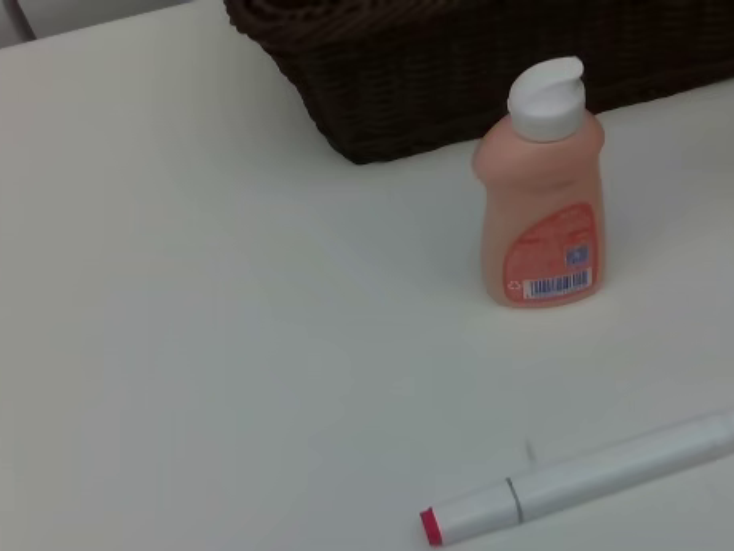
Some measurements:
Q1. Estimate how far from the lens the dark basket seen at 398,79 is. Use cm.
A1. About 46.1 cm.

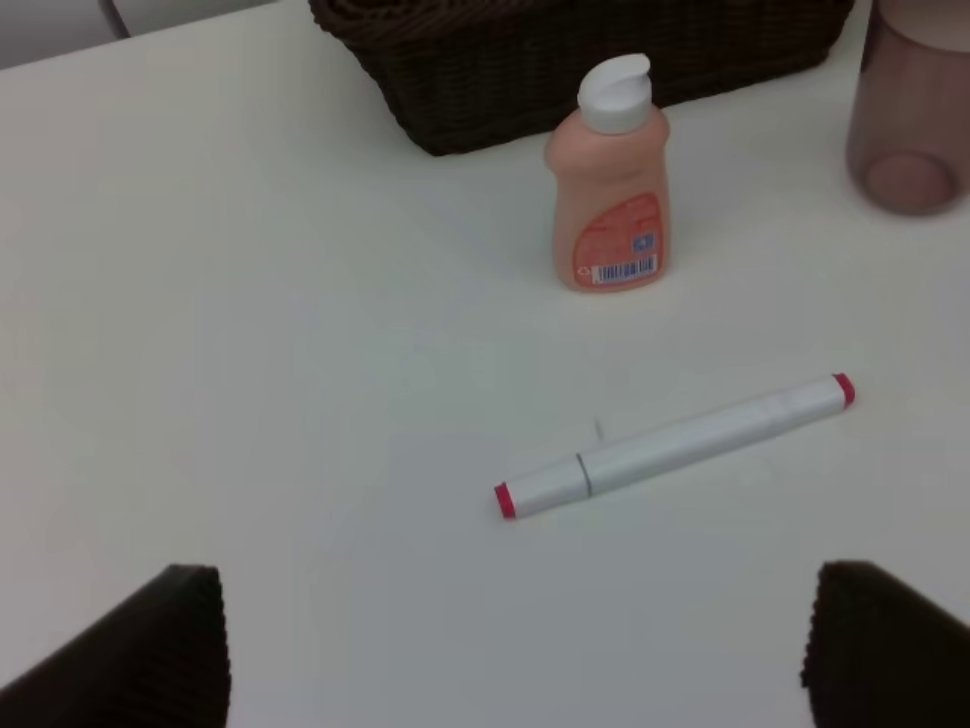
Q2. Estimate how far from the lens the peach-pink bottle seen at 611,238 is. Use cm.
A2. About 41.6 cm.

